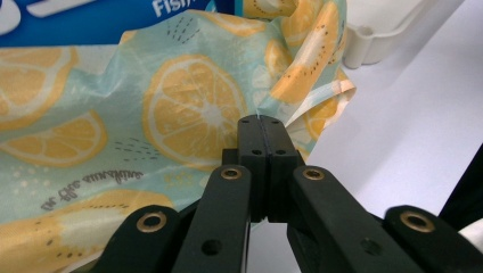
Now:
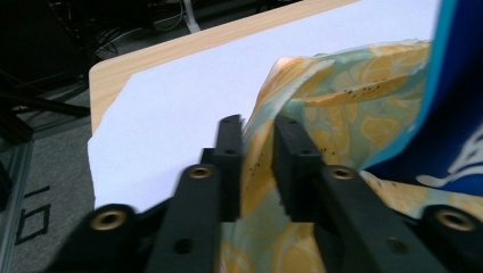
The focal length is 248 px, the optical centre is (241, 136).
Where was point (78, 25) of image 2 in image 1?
out of view
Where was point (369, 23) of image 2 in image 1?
out of view
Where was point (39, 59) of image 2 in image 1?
out of view
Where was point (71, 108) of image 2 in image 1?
out of view
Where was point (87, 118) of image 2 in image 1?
out of view
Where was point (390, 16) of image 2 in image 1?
out of view
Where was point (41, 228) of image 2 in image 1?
out of view
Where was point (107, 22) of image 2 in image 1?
out of view
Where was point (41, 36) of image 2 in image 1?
out of view
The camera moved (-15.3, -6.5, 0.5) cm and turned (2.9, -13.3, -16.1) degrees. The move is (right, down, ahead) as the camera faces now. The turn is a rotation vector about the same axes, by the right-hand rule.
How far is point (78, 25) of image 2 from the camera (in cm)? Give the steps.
In image 1: out of view, so can't triangulate
Estimated depth ≈ 152.3 cm
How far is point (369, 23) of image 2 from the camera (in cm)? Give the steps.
In image 1: out of view, so can't triangulate
Estimated depth ≈ 39.5 cm
